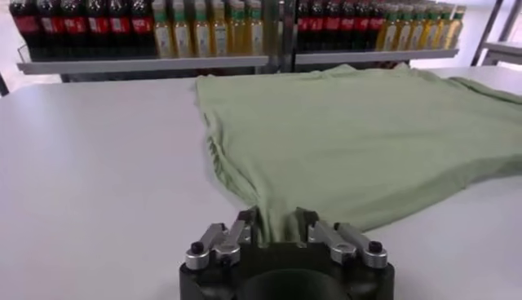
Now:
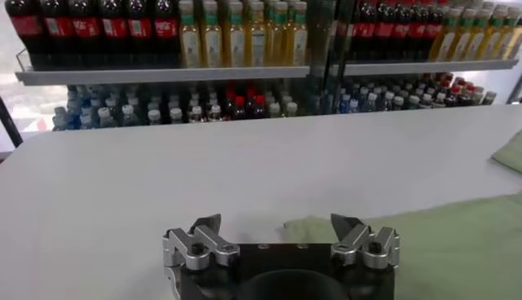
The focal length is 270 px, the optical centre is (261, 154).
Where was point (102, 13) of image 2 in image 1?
[88, 13]
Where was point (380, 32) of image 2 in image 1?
[328, 25]
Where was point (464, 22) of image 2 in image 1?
[404, 16]
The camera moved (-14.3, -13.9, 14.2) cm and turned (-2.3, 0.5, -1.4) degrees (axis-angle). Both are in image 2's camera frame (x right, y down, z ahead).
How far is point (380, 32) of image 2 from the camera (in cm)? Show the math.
Match in image 1: (328, 25)
Lens distortion: small
Without the rotation = (328, 25) rotated by (2.3, -0.5, 1.4) degrees = (330, 13)
Parallax in x = 330 − 380 = -50 px
Pixels from centre = 330 − 261 = 69 px
Depth = (focal length × move right − pixels from centre × move ahead) ÷ parallax = (270 × (-14.3) − 69 × 14.2) ÷ (-50) = (-3861 − 979.8) ÷ (-50) = -4840.8 ÷ (-50) = 96.8 cm
